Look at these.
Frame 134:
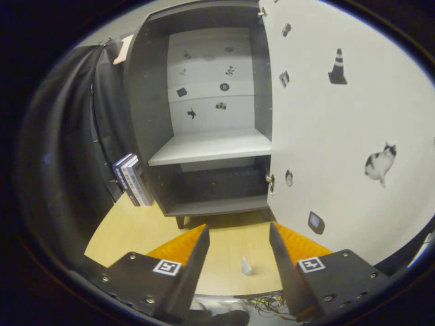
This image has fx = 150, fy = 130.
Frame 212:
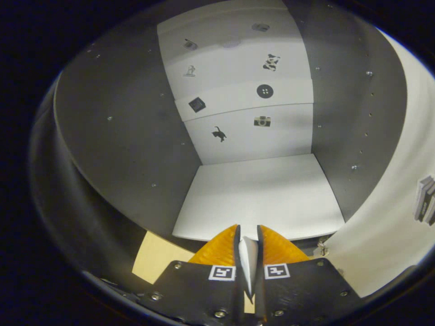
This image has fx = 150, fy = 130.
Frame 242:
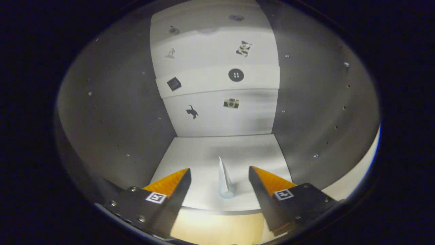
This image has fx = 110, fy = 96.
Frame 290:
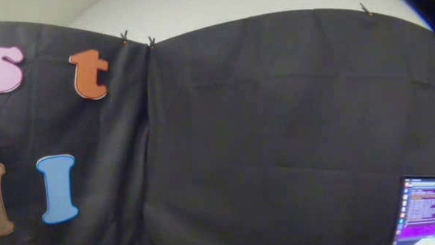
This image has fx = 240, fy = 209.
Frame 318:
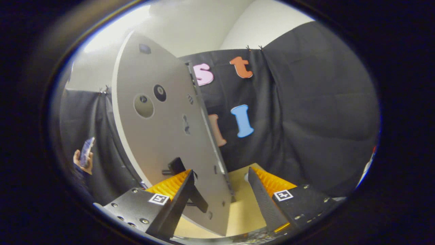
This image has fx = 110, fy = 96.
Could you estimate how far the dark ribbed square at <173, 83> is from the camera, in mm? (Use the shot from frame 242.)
284
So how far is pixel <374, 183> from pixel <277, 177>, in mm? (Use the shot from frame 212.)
232
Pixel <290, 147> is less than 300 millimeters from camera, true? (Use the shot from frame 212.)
no
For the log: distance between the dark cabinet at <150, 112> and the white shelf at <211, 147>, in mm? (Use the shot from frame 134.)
227
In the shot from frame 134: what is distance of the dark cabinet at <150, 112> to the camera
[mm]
399
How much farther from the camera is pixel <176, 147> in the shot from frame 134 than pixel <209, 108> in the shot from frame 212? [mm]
88
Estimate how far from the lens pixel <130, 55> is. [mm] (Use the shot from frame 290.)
1067
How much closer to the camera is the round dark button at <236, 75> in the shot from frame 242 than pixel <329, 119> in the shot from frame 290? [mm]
428
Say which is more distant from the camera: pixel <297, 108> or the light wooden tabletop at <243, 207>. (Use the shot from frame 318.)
pixel <297, 108>
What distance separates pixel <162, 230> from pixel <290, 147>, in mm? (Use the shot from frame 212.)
404
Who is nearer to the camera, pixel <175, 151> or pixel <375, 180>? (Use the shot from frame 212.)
pixel <375, 180>
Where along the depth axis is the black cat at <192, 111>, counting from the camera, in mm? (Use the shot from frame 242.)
337
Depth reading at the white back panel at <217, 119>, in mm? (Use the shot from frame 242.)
347
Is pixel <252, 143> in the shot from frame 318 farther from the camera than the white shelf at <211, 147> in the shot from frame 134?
yes
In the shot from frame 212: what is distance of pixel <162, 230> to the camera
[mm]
263
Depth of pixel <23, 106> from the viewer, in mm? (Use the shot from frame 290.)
671
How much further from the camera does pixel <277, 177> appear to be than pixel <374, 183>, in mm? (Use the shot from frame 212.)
227
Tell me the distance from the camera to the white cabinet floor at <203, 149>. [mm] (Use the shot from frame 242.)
318
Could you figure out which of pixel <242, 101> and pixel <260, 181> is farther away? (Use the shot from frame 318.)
pixel <242, 101>
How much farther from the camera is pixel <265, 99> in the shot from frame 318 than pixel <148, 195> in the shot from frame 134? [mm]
289
